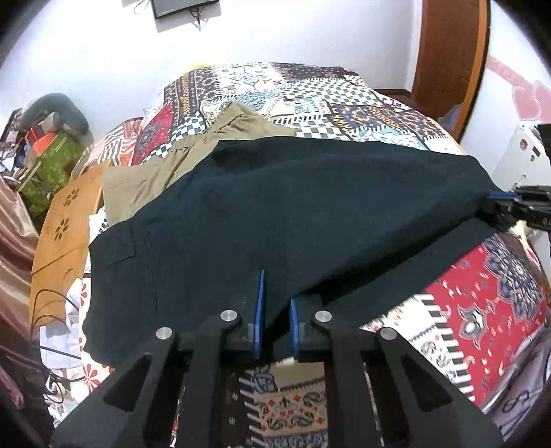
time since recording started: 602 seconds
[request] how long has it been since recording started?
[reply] it's been 602 seconds since recording started.
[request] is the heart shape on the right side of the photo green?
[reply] no, the heart shape is pink.
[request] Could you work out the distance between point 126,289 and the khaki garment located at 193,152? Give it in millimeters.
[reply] 238
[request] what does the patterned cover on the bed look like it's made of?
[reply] fabric
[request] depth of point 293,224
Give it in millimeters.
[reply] 174
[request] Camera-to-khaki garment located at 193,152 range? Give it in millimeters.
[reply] 321
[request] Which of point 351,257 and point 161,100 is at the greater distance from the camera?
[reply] point 161,100
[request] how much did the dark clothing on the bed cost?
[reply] can't tell from the photo
